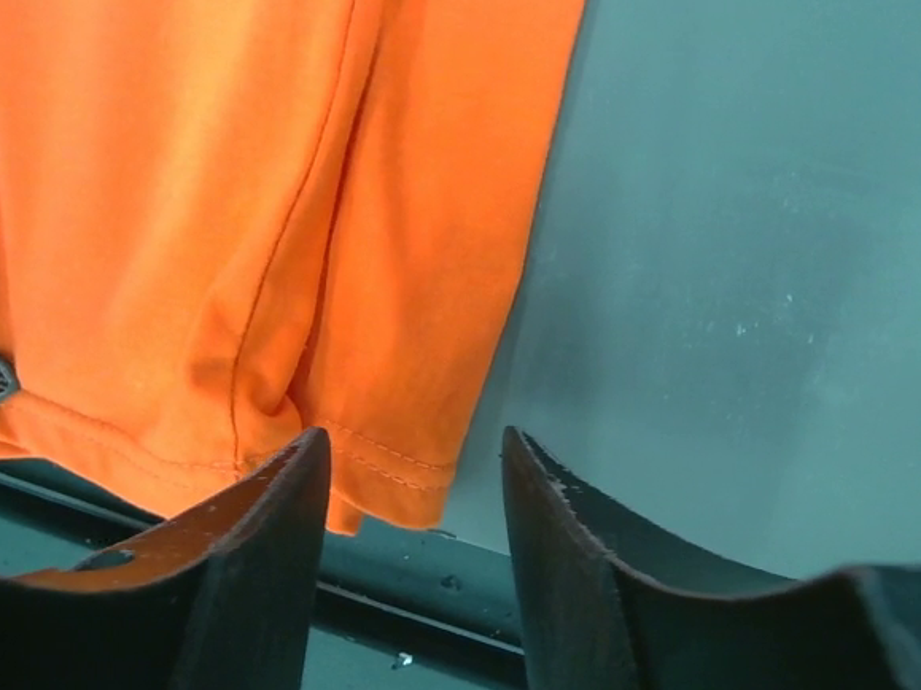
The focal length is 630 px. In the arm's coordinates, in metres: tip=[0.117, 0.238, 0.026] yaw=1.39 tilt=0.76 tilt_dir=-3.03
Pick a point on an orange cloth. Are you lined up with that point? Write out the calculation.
Orange cloth: at (234, 194)
Where the gripper would land if it went straight down: (426, 428)
Error right in the image ≈ -0.046 m
Error up in the image ≈ 0.058 m
Image right, in the arm's axes = (cos(yaw), sin(yaw)) = (cos(1.39), sin(1.39)) = (0.180, 0.984)
Image up, in the arm's axes = (-sin(yaw), cos(yaw)) = (-0.984, 0.180)
Move = error right * image right + error up * image up = -0.046 * (0.180, 0.984) + 0.058 * (-0.984, 0.180) = (-0.065, -0.035) m
Goal = tip + move = (0.117, 0.238) + (-0.065, -0.035) = (0.052, 0.203) m
Length of the move = sqrt((-0.065)^2 + (-0.035)^2) = 0.074 m
Lined up (within 0.02 m)? 0.074 >= 0.02, so no
